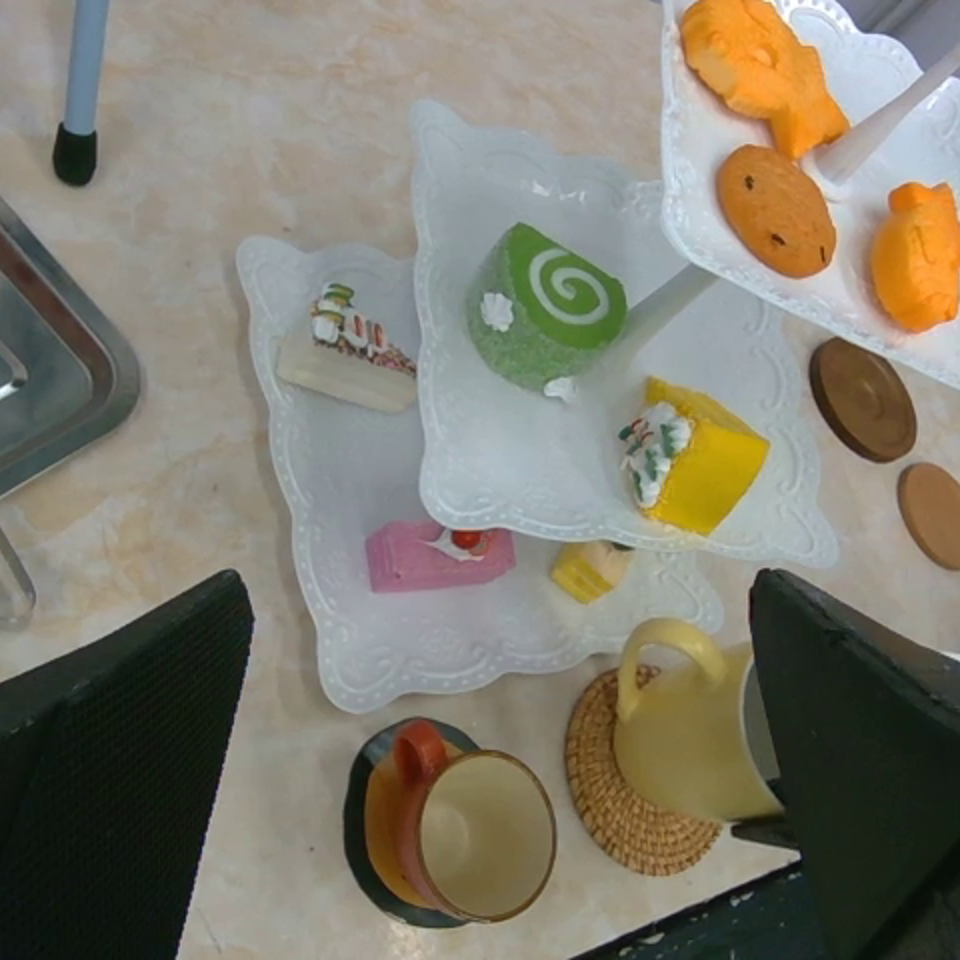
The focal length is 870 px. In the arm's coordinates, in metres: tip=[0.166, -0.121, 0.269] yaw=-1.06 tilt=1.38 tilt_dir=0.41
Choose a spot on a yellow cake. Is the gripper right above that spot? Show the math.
Yellow cake: pixel (695, 449)
Going straight down, the gripper lands at: (193, 786)
Gap right in the image: about 0.130 m
Gap up in the image: about 0.108 m
Image right, in the arm's axes = (cos(yaw), sin(yaw)) = (cos(-1.06), sin(-1.06)) = (0.489, -0.872)
Image up, in the arm's axes = (-sin(yaw), cos(yaw)) = (0.872, 0.489)
Move = gap right * image right + gap up * image up = 0.130 * (0.489, -0.872) + 0.108 * (0.872, 0.489) = (0.158, -0.061) m
Goal = tip + move = (0.166, -0.121) + (0.158, -0.061) = (0.324, -0.182) m
Distance to move = sqrt(0.158^2 + (-0.061)^2) = 0.169 m
Lined up (within 0.02 m)? 0.169 >= 0.02, so no
